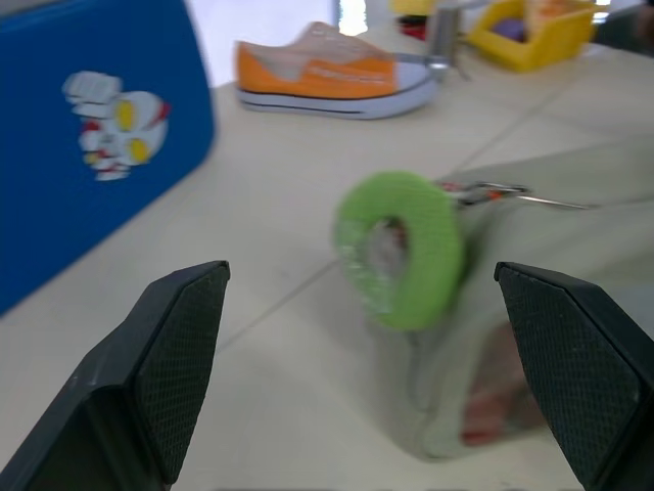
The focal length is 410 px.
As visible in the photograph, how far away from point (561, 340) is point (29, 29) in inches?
13.56

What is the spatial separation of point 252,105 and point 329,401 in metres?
0.408

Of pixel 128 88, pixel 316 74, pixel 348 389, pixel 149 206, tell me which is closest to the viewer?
pixel 348 389

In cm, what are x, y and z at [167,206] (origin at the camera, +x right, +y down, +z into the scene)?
(-16.2, -4.3, 40.7)

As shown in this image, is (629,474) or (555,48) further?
(555,48)

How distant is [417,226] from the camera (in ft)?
0.557

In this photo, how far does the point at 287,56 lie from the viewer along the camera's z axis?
535 millimetres

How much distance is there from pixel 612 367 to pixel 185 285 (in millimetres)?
74

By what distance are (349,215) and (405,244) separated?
0.104 feet

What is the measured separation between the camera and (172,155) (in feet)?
1.338

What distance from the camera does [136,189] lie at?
1.254 feet

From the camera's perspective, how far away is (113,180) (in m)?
0.356

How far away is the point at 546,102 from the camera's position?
1.798ft

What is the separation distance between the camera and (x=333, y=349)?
0.290 meters

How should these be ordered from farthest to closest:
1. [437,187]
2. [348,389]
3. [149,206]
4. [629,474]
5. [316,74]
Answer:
[316,74] > [149,206] > [348,389] > [437,187] > [629,474]

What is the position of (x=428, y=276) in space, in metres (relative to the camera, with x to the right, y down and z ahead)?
(0.041, 0.012, 0.165)

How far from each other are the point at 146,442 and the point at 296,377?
0.221m

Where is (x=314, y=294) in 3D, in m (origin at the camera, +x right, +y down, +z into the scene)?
(-0.011, 0.037, 0.326)

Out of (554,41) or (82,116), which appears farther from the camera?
(554,41)

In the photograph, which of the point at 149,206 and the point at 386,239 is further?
the point at 149,206

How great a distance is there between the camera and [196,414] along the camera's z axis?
0.077 metres

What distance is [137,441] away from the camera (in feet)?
0.204

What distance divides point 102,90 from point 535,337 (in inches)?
13.92
